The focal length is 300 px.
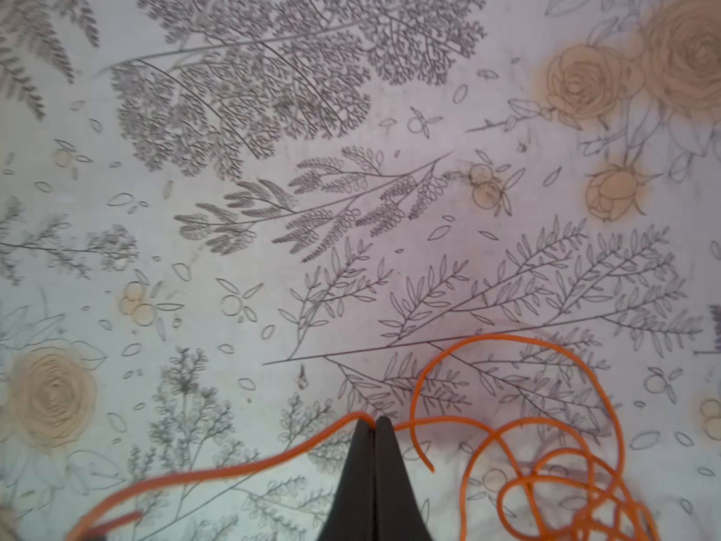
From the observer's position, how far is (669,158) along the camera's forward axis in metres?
0.10

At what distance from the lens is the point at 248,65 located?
123 millimetres

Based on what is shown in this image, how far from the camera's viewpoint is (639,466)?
0.10 m

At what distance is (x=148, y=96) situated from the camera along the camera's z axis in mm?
129

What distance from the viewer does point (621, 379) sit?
10.4 cm

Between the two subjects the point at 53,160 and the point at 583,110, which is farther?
the point at 53,160

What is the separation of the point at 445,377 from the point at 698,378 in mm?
88

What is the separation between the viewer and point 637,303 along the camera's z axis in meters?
0.10

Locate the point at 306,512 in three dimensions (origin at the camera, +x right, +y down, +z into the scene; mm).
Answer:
(-20, 86, 119)

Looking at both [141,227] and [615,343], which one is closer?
[615,343]

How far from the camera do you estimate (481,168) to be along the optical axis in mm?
111

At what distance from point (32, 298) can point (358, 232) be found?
0.14 meters

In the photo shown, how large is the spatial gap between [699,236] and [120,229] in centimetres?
22.1

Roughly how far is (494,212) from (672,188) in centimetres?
6.3

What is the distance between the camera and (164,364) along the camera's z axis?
0.416 ft

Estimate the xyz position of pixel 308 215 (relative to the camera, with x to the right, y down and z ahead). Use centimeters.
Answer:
(-2.0, -2.0, 12.0)
